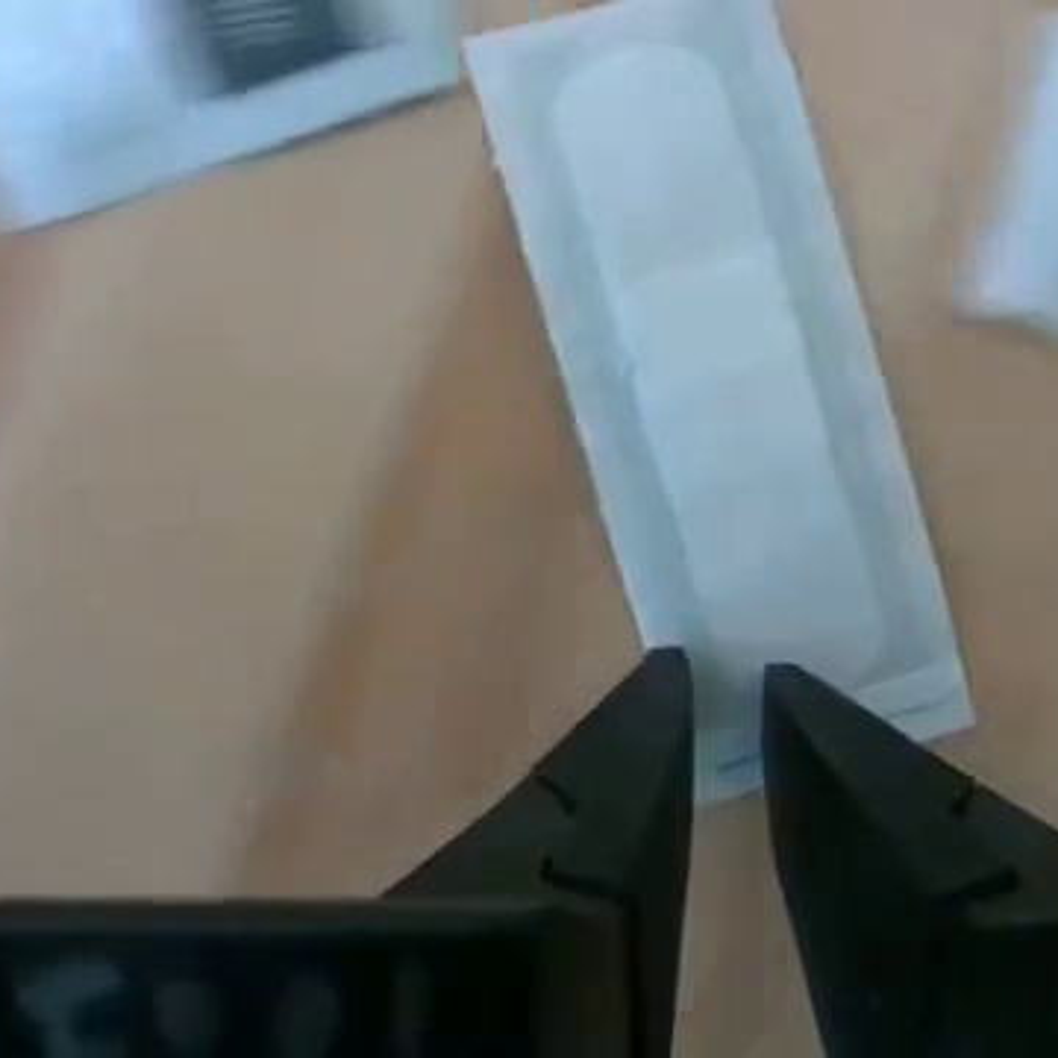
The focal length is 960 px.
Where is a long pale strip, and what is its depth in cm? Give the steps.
Pixel: (709, 383)
Edges: (577, 425), (871, 340)
Span in the image = √((871 − 577)² + (425 − 340)²) = 306 px
True span ≈ 2.9 cm
Depth = focal length × true span ÷ span in the image = 960 × 2.9 ÷ 306 = 9.1 cm
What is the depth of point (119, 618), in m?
0.10
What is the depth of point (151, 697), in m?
0.10
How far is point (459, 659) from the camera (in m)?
0.09
